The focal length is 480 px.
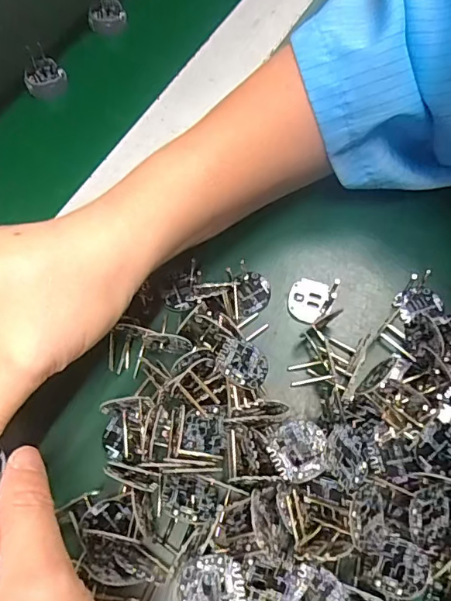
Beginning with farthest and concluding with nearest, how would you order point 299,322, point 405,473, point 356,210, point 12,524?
1. point 356,210
2. point 299,322
3. point 405,473
4. point 12,524

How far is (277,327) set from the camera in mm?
253

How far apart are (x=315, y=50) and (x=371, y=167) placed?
6.7 centimetres

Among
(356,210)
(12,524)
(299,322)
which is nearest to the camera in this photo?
(12,524)

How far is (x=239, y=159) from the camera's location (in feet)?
0.692

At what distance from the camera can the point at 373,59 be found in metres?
0.213

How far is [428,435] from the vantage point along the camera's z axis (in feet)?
0.726

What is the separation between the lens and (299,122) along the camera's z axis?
0.735 feet

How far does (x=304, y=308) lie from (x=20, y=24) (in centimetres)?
72.0

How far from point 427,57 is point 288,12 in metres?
0.183

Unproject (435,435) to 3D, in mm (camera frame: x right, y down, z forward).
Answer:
(93, 60, 222)

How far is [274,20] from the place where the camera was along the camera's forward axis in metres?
0.356

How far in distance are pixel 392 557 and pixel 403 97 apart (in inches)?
7.78

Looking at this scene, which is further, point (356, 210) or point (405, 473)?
point (356, 210)

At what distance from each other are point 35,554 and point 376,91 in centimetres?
22.7

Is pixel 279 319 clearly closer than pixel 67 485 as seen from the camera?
No

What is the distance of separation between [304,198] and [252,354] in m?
0.104

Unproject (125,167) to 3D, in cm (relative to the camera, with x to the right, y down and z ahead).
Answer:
(-6.4, -8.5, 29.7)

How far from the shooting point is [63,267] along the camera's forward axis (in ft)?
0.540

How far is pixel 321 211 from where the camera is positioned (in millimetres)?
278

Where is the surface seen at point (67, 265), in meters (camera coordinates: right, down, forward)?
(-0.056, -0.012, 0.165)

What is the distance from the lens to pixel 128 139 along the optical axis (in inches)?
12.07
